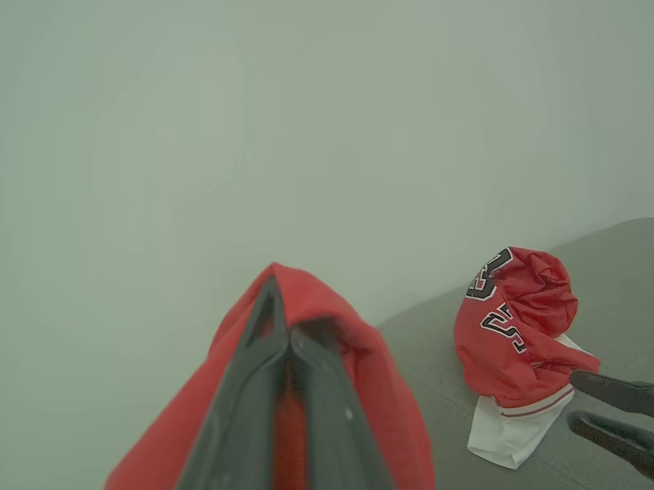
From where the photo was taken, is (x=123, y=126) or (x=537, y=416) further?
(x=123, y=126)

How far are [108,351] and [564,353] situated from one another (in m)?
0.611

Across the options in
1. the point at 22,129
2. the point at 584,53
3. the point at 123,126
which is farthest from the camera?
the point at 584,53

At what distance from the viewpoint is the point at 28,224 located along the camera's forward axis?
453 millimetres

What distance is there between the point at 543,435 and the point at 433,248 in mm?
478

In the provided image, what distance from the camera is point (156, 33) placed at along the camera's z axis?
495 millimetres

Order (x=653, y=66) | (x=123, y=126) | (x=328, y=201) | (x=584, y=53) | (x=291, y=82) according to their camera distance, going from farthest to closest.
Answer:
1. (x=653, y=66)
2. (x=584, y=53)
3. (x=328, y=201)
4. (x=291, y=82)
5. (x=123, y=126)

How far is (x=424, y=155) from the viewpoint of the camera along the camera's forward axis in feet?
2.630

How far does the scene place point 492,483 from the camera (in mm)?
451

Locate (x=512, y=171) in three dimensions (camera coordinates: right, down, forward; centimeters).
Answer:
(42.7, -16.7, 95.3)

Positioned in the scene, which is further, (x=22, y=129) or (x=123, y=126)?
(x=123, y=126)

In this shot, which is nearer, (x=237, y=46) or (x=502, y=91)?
(x=237, y=46)

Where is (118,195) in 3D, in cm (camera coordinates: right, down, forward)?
(-28.5, -6.9, 50.8)

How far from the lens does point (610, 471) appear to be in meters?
0.393

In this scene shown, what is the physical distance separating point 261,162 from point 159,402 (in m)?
0.426

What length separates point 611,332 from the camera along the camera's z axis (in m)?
0.589

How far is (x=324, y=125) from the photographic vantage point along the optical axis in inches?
26.13

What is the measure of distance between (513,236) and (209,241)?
758 millimetres

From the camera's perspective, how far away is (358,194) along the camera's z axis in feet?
2.417

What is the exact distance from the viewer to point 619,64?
44.11 inches

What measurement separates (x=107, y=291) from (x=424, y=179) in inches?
24.49

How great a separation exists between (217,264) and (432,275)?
1.620ft

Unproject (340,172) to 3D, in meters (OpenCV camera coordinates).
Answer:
(0.024, -0.127, 0.702)
